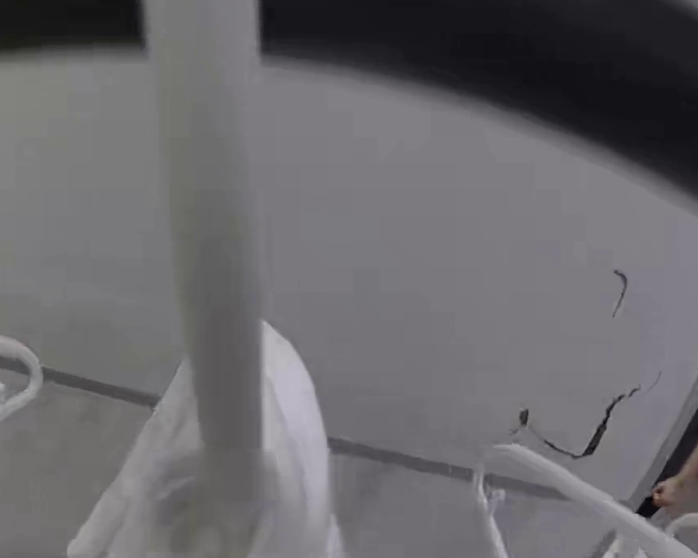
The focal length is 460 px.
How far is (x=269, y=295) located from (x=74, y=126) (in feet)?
0.792

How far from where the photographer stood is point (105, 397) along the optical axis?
1.371ft

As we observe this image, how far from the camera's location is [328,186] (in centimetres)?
38.6

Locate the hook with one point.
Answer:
(212,194)

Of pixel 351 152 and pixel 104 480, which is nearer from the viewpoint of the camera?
pixel 351 152

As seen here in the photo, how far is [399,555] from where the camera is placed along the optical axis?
1.533ft

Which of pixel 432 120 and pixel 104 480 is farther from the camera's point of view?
pixel 104 480

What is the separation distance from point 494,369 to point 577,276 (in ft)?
0.388

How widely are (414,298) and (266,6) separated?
28.0 cm

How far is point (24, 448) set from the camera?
1.403 feet

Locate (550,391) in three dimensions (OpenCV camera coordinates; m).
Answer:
(0.204, 0.099, 0.429)

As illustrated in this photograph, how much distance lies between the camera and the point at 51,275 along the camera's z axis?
39.1 cm

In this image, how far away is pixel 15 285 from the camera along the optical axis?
390 millimetres

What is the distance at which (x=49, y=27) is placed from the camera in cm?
34.4

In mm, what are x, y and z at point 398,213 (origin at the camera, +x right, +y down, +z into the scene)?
(42, -55, 392)

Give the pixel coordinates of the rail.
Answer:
(483, 16)

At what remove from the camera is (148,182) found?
0.379m

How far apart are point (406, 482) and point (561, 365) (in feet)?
0.647
